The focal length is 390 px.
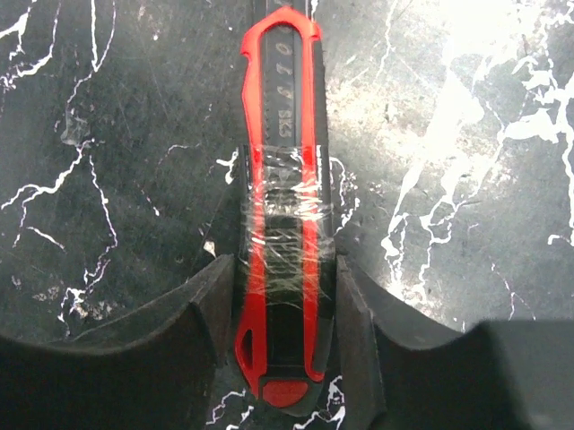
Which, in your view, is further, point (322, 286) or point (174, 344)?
point (322, 286)

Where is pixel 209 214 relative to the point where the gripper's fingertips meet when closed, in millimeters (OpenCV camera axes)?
(-29, -19, 5)

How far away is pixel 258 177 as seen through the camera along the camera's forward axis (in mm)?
131

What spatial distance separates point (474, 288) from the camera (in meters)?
0.149

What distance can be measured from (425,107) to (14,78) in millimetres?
158

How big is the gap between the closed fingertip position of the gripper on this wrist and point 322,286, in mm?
20

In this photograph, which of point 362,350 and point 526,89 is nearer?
point 362,350

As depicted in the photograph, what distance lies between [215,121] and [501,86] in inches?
4.21

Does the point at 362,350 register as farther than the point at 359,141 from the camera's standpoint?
No

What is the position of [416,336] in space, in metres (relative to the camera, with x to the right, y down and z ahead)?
(0.024, 0.022, 0.071)

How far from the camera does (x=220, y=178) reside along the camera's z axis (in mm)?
152

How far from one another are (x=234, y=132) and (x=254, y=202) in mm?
33

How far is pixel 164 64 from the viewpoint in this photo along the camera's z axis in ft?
0.487

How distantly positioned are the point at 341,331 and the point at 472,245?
2.48 inches

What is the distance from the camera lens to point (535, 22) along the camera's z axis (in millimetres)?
135

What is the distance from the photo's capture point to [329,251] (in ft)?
0.449

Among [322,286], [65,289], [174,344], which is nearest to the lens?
[174,344]

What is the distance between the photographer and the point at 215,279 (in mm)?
117

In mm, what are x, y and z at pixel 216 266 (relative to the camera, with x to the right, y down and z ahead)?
(-24, 17, 132)

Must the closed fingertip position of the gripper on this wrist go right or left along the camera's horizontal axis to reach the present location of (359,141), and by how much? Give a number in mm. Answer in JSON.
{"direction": "right", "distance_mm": 29}

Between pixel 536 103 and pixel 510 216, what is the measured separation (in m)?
0.042

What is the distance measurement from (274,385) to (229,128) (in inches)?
3.81

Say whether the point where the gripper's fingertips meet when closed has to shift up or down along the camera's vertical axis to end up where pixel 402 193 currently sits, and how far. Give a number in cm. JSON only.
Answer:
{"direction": "up", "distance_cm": 2.8}

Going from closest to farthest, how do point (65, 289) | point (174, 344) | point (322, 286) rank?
point (174, 344) < point (322, 286) < point (65, 289)

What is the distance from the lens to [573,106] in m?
0.137

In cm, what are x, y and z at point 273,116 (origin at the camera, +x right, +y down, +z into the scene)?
(-0.4, -3.2, 12.9)

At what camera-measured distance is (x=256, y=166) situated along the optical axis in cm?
13.1
